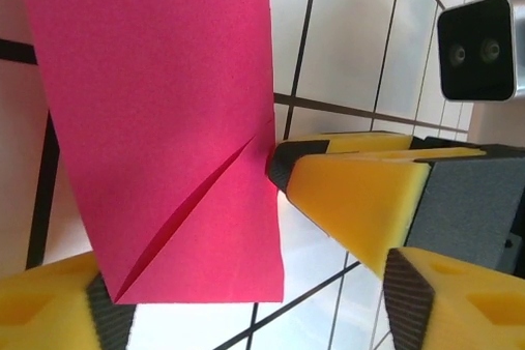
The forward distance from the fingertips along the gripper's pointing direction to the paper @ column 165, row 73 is 1.3 centimeters.
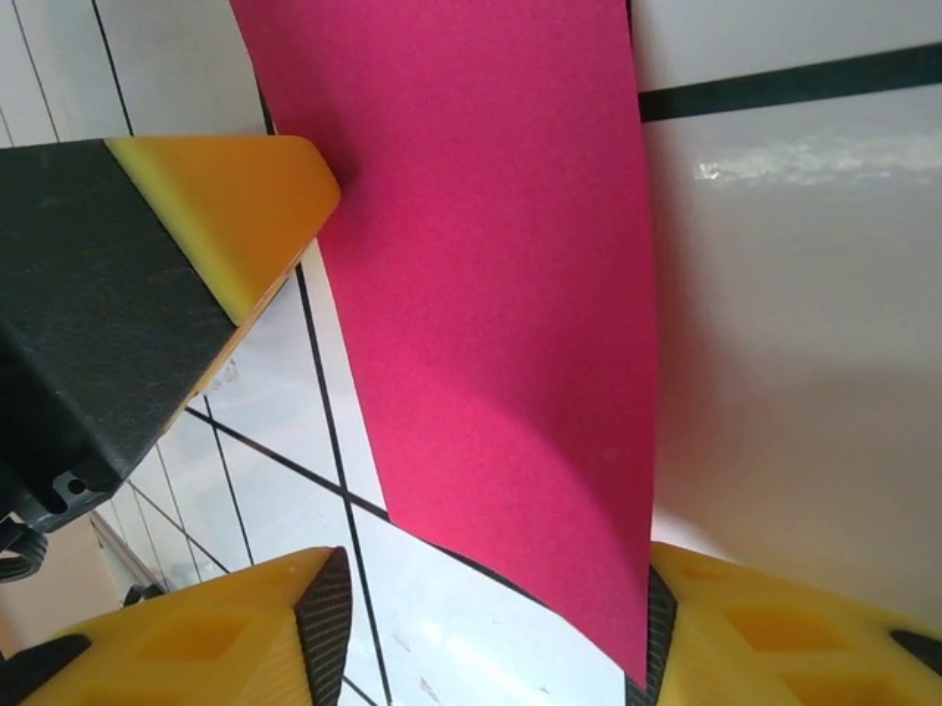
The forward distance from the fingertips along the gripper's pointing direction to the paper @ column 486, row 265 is 3.8 centimeters.
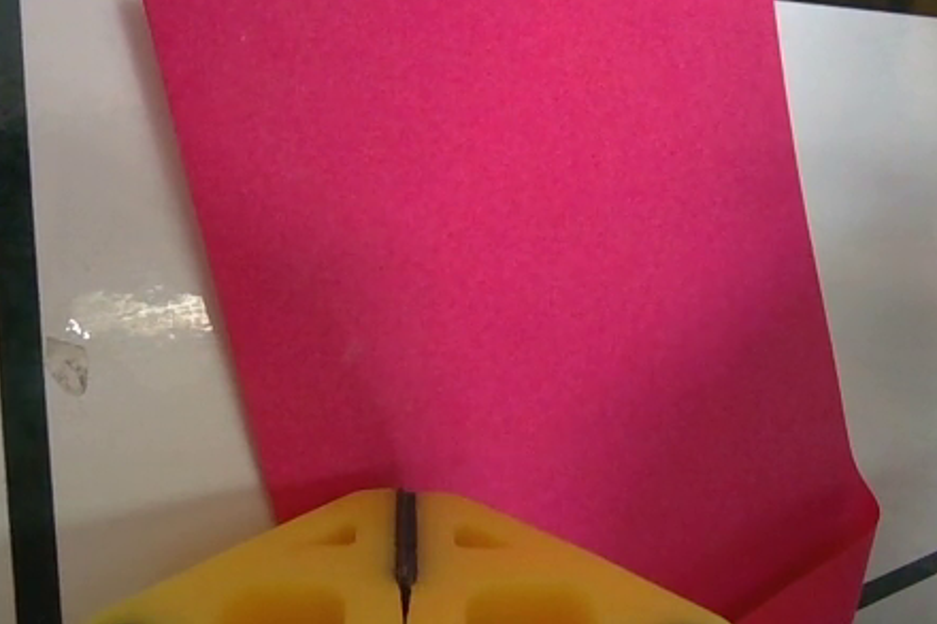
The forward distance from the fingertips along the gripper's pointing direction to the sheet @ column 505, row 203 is 2.6 centimeters.
